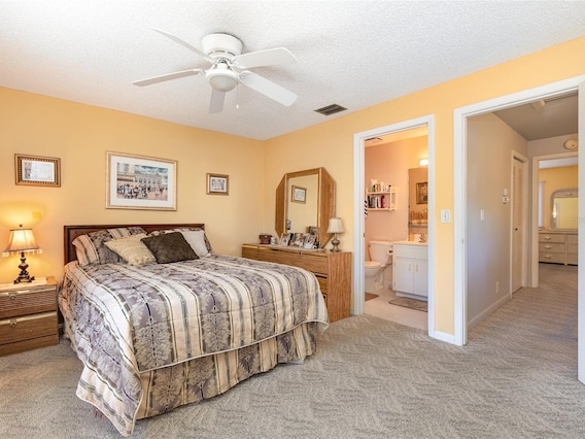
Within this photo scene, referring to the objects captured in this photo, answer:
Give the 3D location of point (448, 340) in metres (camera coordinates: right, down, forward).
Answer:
(1.46, 1.14, 2.93)

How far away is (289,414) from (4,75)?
3.67 metres

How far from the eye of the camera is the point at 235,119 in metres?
3.97

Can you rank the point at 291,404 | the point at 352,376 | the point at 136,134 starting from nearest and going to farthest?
the point at 291,404
the point at 352,376
the point at 136,134

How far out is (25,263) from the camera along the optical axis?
114 inches

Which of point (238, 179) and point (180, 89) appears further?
point (238, 179)

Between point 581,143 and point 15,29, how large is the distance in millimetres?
4002

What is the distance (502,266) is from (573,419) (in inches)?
107

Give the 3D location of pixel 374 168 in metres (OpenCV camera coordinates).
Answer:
(1.43, -0.90, 5.44)

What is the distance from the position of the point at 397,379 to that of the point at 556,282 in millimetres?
5006

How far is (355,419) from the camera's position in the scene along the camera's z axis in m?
1.79

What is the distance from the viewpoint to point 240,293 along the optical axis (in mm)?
2072

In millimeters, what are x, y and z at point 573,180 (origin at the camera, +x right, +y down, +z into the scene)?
(6593, -909, 7480)

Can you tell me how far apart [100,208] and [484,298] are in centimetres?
462

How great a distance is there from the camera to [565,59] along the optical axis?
2.35 m

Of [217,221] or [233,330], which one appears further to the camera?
[217,221]

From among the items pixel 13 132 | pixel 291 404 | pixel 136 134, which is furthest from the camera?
pixel 136 134

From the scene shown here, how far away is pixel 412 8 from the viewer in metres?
1.91

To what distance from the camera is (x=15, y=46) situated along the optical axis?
221cm

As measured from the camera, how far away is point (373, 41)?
7.39ft

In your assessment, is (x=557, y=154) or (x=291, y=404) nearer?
(x=291, y=404)

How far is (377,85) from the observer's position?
3.01m

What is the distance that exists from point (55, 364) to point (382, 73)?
3.69 m
